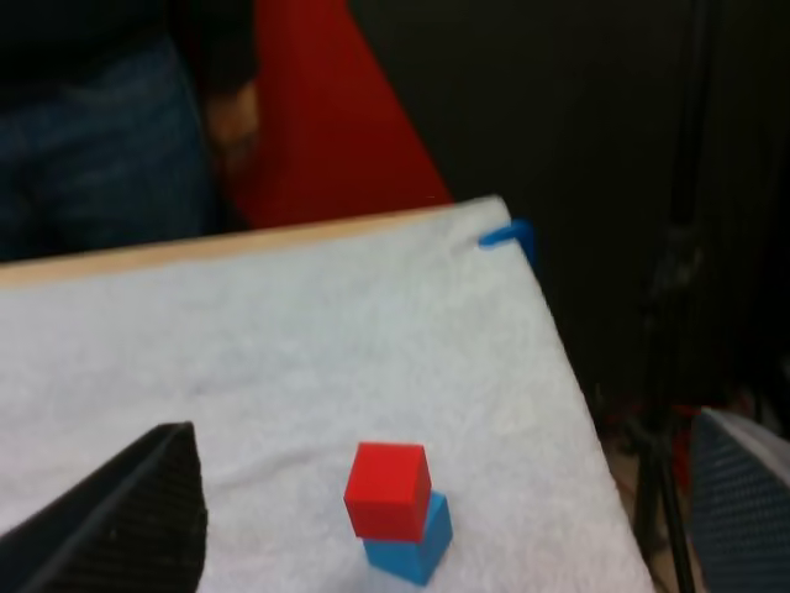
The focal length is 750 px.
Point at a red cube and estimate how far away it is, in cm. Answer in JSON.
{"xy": [388, 491], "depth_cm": 41.6}
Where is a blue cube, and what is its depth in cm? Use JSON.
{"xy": [410, 561], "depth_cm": 44.1}
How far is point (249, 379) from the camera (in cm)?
60.8
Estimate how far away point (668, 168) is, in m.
1.092
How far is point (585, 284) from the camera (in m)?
1.200
